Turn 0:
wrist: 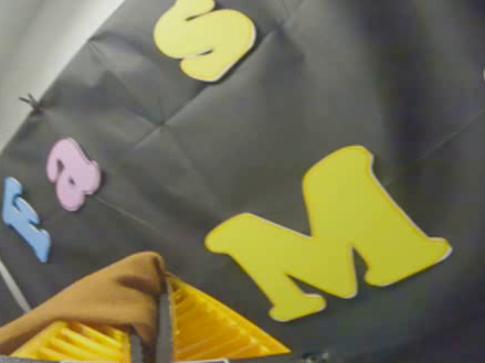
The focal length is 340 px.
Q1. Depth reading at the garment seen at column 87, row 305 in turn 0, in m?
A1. Approx. 0.105 meters.

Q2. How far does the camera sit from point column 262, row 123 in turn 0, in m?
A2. Approx. 0.539 meters.

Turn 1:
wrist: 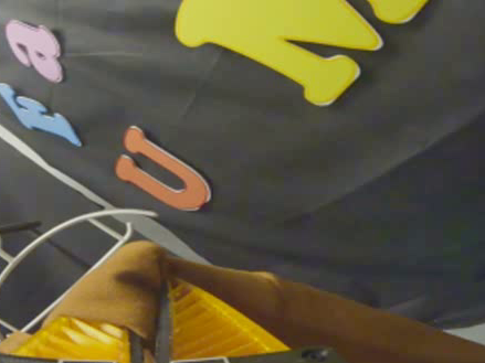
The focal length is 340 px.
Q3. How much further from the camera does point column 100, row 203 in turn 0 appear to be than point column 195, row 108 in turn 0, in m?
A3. Approx. 0.127 meters.

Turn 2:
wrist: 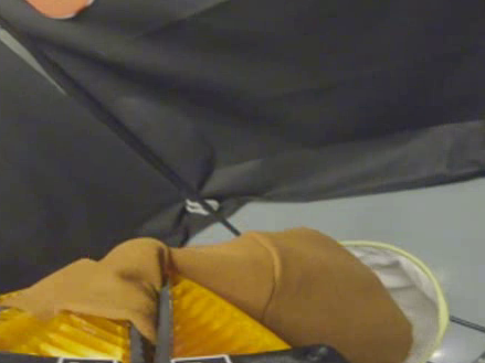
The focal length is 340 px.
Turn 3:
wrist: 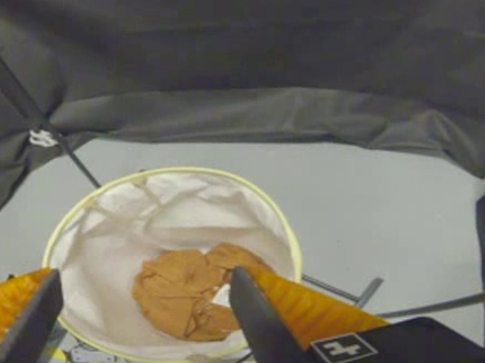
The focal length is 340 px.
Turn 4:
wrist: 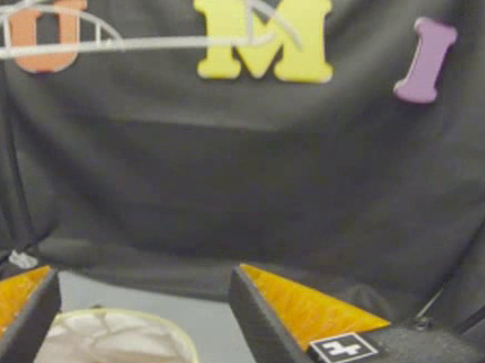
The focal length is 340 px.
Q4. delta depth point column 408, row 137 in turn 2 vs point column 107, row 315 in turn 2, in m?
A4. Approx. 0.783 meters.

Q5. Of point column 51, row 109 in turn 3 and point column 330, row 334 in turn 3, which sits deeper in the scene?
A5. Point column 51, row 109 in turn 3.

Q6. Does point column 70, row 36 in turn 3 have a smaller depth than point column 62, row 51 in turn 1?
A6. No.

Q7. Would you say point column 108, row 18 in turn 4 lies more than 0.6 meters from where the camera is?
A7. Yes.

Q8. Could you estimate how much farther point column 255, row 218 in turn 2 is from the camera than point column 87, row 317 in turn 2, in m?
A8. Approx. 0.955 meters.

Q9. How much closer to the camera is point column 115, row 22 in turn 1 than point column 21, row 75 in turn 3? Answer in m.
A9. 0.215 meters.

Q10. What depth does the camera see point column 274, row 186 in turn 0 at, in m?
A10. Approx. 0.557 meters.

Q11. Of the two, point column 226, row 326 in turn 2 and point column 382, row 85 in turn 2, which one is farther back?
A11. Point column 382, row 85 in turn 2.

